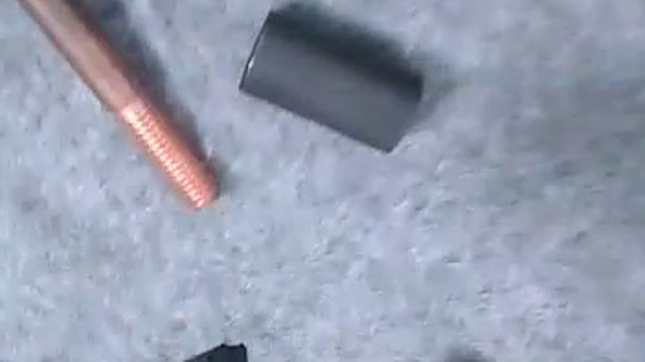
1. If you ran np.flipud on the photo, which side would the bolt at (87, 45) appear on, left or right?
left
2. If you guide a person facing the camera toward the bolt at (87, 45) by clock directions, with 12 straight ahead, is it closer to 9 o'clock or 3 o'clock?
3 o'clock
